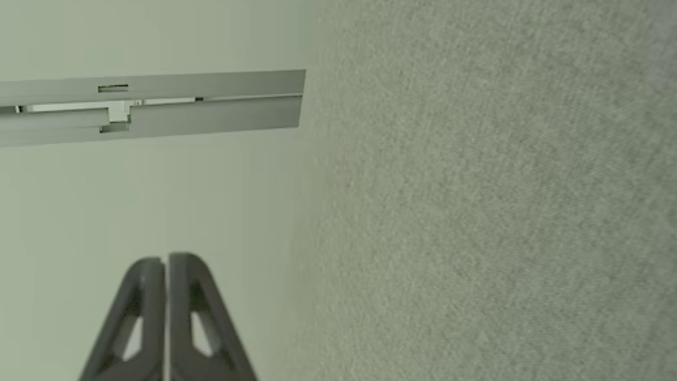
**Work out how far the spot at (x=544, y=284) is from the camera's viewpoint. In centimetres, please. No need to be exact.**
roughly 21 centimetres

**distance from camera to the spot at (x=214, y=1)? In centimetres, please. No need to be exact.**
roughly 71 centimetres

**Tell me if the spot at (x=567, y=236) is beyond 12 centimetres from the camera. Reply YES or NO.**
YES

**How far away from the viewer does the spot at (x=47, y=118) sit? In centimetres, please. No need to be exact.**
roughly 70 centimetres

